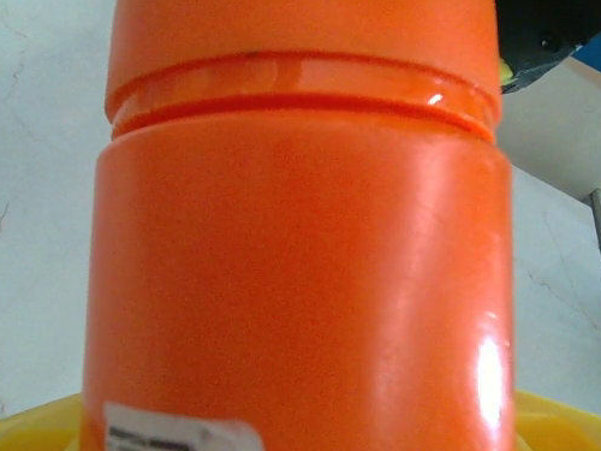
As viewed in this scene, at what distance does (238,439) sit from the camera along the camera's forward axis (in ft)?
0.16

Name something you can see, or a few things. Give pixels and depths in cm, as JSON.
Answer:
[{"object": "bottle", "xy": [299, 256], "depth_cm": 5.0}]

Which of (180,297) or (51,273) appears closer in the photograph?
(180,297)

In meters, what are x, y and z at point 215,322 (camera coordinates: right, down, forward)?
(-0.009, 0.010, 0.050)

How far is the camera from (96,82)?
1.378 ft

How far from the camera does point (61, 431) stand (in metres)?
0.07

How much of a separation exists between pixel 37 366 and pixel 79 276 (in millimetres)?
62

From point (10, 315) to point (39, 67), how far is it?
0.25 m

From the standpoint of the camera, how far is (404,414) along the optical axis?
51 mm

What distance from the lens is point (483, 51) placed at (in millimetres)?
61

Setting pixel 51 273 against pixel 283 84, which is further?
pixel 51 273

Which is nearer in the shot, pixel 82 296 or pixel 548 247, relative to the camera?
pixel 82 296

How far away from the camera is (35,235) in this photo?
0.984ft

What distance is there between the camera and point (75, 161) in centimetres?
35.1

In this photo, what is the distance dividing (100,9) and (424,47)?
547 millimetres

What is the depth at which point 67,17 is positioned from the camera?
469 mm

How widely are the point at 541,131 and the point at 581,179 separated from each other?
0.301 ft

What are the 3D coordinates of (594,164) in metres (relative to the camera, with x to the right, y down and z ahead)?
(0.386, -0.081, 0.630)
